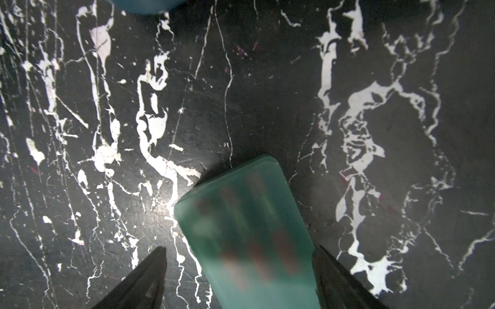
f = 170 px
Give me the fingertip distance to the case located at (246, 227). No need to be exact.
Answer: 14 mm
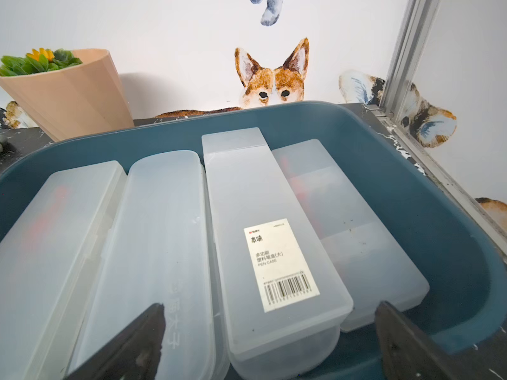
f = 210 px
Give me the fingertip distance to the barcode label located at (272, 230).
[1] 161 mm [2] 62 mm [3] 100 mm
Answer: 2
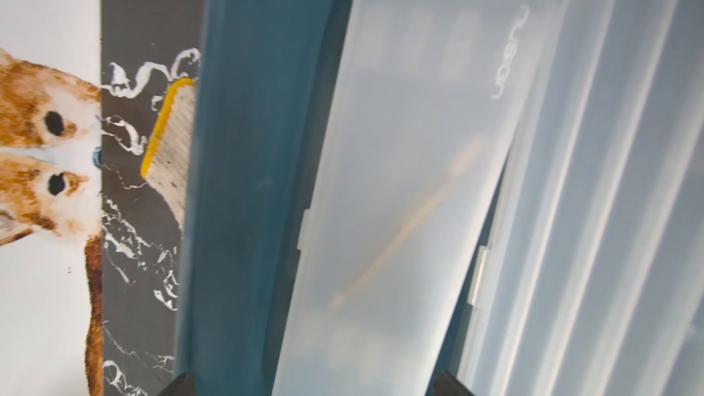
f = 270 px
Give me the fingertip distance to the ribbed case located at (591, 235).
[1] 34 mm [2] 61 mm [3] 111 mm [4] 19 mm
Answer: 3
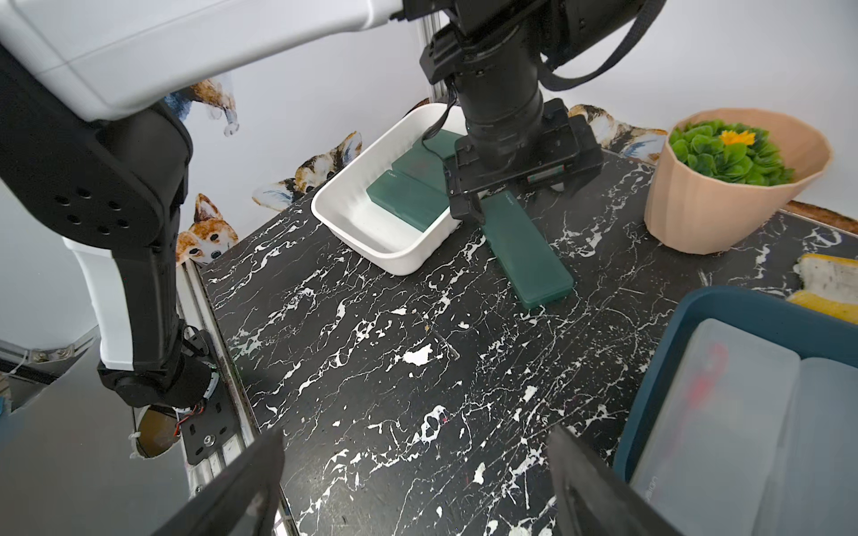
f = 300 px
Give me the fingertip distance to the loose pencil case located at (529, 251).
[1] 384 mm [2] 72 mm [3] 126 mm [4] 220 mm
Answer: 1
